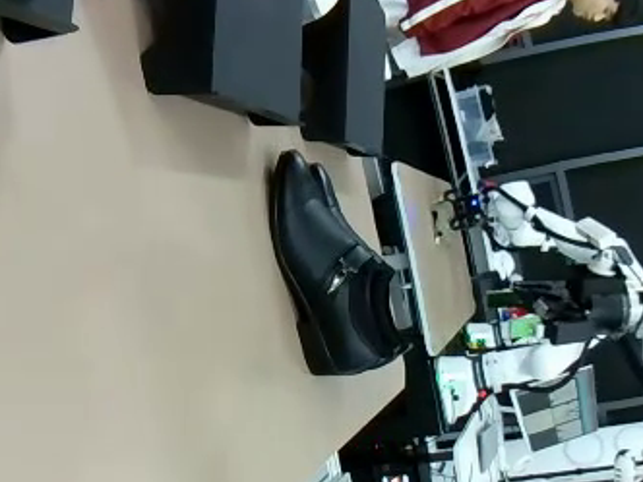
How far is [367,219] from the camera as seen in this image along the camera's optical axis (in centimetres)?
119.3

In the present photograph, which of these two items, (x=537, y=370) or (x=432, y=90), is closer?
(x=537, y=370)

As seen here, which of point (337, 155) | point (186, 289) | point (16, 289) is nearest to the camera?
point (16, 289)

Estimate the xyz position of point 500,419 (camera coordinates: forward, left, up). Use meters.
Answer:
(3.113, -0.838, -0.810)

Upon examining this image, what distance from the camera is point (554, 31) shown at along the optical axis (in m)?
4.494

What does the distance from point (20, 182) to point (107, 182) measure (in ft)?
0.327

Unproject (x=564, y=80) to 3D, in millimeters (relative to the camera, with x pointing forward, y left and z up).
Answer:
(4513, -1636, 1120)

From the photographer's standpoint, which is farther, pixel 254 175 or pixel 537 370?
pixel 537 370

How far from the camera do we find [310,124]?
3.192ft

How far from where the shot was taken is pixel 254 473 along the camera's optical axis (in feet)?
2.034

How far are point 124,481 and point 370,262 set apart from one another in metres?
0.449

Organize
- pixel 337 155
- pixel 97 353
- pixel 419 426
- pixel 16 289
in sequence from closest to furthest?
pixel 16 289, pixel 97 353, pixel 337 155, pixel 419 426

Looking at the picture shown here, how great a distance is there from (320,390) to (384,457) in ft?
6.692

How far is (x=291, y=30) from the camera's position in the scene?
0.746 m

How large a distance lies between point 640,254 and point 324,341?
4177 mm

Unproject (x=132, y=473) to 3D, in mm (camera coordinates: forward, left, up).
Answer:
(456, 132, -159)

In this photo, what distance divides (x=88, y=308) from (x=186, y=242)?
0.158 m

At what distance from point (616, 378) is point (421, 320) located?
277.3cm

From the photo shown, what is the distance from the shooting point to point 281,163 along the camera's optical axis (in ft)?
2.663

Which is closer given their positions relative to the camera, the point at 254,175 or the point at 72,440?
the point at 72,440

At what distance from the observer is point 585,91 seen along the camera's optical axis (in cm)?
445.3

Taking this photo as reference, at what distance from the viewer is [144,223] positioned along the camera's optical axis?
1.796ft

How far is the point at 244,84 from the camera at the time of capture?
0.636 metres
